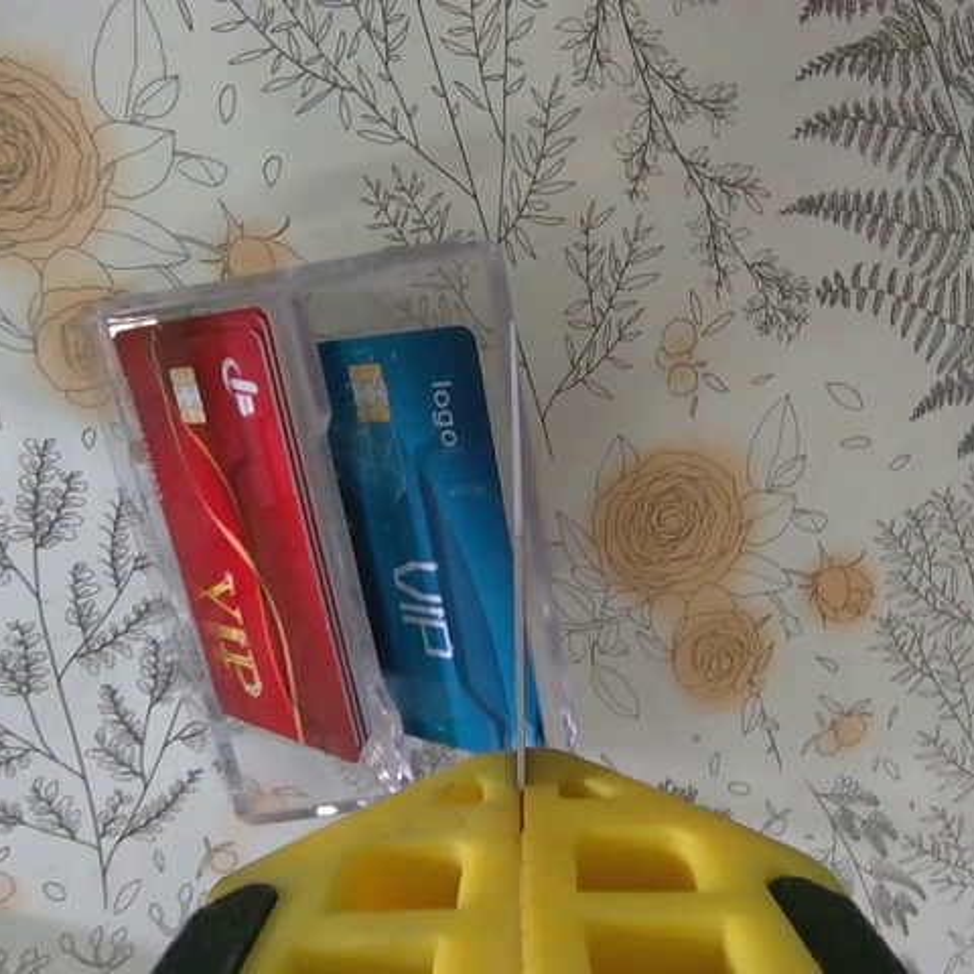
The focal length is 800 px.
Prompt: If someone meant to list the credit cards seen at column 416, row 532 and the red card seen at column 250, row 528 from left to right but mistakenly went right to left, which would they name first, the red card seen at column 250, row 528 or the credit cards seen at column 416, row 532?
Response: the credit cards

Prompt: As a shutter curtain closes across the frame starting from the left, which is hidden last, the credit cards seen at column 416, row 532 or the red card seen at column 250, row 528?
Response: the credit cards

